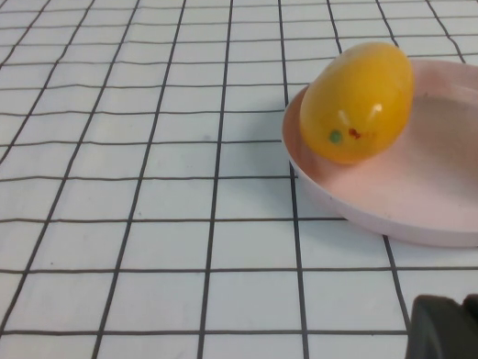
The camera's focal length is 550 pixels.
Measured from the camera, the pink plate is 33 centimetres away.
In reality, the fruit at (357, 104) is 6 centimetres wide.
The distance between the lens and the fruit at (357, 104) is 30 centimetres.
